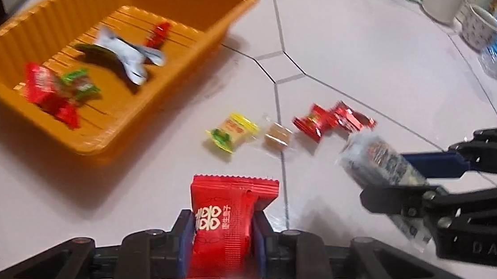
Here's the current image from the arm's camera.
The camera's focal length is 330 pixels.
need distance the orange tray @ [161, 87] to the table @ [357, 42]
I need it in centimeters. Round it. I get 33 centimeters.
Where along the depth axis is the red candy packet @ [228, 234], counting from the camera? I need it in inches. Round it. Roughly 6 inches.
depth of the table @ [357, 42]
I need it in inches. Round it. That's 18 inches.
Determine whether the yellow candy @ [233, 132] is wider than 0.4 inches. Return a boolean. True
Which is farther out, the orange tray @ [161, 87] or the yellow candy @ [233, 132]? The yellow candy is the farther one.
